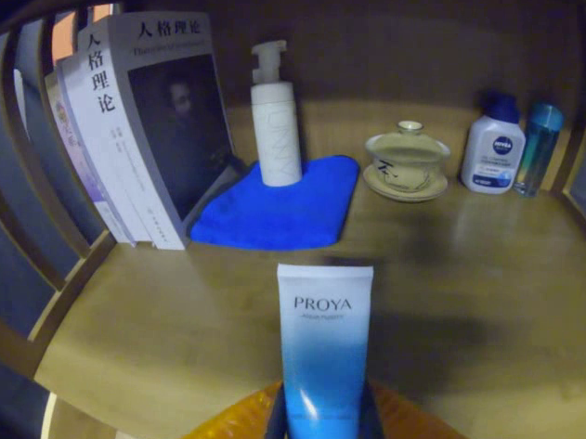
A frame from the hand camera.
Measured from the camera, the white pump bottle @ <275, 120> is 292 millimetres away.
Of the two, the saucer @ <420, 196> and the wooden countertop @ <490, 319>, the one nearest the camera is the wooden countertop.
Measured from the camera, the folded blue cloth @ <278, 212> is 260 millimetres away.
Relative to the camera, the dark blue cap @ <501, 108> sits at a depth of 228 millimetres.
In this image, the depth of pixel <165, 112> is roughly 237 millimetres.
The saucer @ <420, 196> and pixel <165, 112> are 252 millimetres apart.
Going straight from pixel <517, 432> to the dark blue cap @ <501, 108> covers 318 millimetres.
